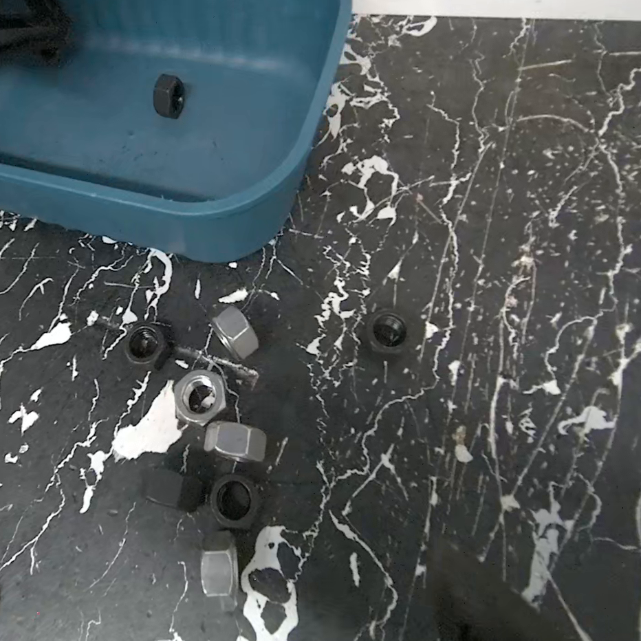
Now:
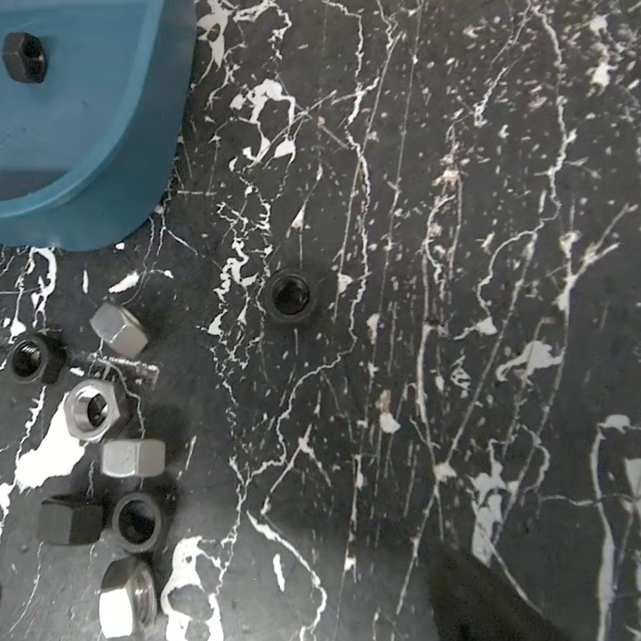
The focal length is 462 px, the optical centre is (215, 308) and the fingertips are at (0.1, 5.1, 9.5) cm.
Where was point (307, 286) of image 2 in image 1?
[404, 326]
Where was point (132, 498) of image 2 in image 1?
[231, 479]
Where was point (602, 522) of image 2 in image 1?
out of view
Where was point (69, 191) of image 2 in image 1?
[245, 204]
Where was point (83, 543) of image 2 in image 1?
[185, 511]
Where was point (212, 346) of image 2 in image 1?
[309, 363]
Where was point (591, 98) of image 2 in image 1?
out of view
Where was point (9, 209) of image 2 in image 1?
[185, 209]
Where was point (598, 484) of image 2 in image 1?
out of view
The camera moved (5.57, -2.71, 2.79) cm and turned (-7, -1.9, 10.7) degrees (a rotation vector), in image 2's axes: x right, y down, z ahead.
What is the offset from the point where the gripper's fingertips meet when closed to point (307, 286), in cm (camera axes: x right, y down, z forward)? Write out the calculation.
Match in image 1: (404, 326)
Lens distortion: small
Without the rotation = (404, 326) rotated by (7, 1.9, -10.7) degrees = (418, 232)
Parallax in x = 418 - 307 = 111 px
Pixels from centre = 418 - 215 = 203 px
Depth = (focal length × move right - pixels from centre × move ahead) / parallax = (462 × 5.57 - 203 × 2.79) / 111 = (2573.34 - 566.37) / 111 = 2006.97 / 111 = 18.1 cm
Right of the camera = (x - centre x) × depth / focal length = (307 - 215) × 18.1 / 462 = 3.6 cm
Down from the camera = (y - centre y) × depth / focal length = (286 - 308) × 18.1 / 462 = -0.9 cm
From the fingertips = (right, down, depth) - fingertips = (3.6, -0.9, 18.1) - (0.1, 5.1, 9.5) = (3.5, -6.0, 8.6) cm
Is that point where the fingertips would close? no
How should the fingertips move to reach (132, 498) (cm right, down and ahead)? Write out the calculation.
Match in image 1: (231, 479)
Lens distortion: small
Without the rotation = (231, 479) rotated by (7, 1.9, -10.7) degrees = (271, 411)
Parallax in x = 271 - 132 = 139 px
Pixels from centre = 271 - 215 = 56 px
Depth = (focal length × move right - pixels from centre × move ahead) / parallax = (462 × 5.57 - 56 × 2.79) / 139 = (2573.34 - 156.24) / 139 = 2417.1 / 139 = 17.4 cm
Right of the camera ≈ -3.1 cm
Down from the camera ≈ 6.7 cm
From the fingertips = (right, down, depth) - fingertips = (-3.1, 6.7, 17.4) - (0.1, 5.1, 9.5) = (-3.2, 1.6, 7.9) cm
Is that point where the fingertips would close? no
